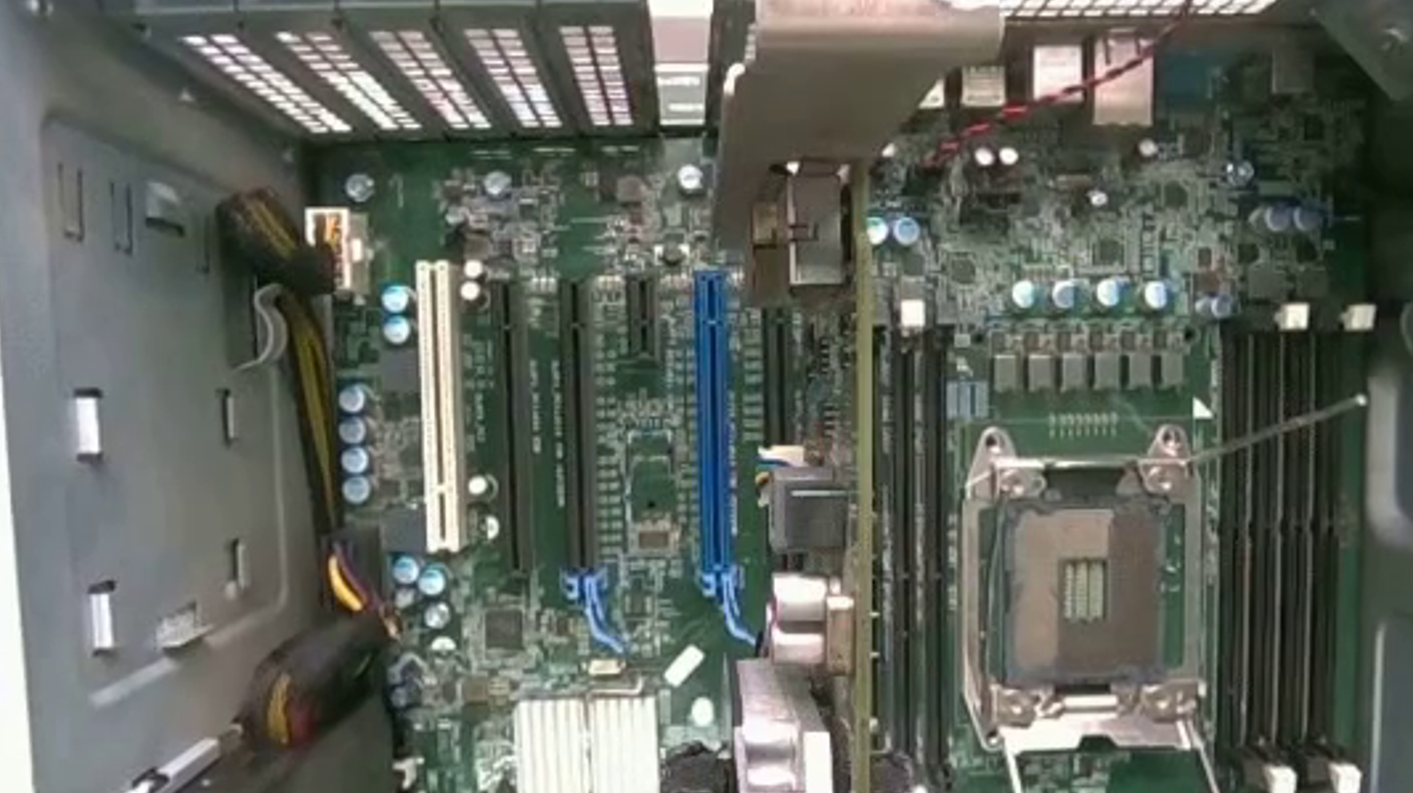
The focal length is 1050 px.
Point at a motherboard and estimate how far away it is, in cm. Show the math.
Position in the image: (579, 428)
Endpoints: (346, 485), (1359, 492)
Size in the image = sqrt((1359 - 346)^2 + (492 - 485)^2) = 1013 px
Physical size ≈ 31.7 cm
Distance = focal length * physical size / size in the image = 1050 * 31.7 / 1013 = 32.9 cm
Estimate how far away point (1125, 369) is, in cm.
32.0
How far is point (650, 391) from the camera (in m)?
0.322
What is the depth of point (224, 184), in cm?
26.2
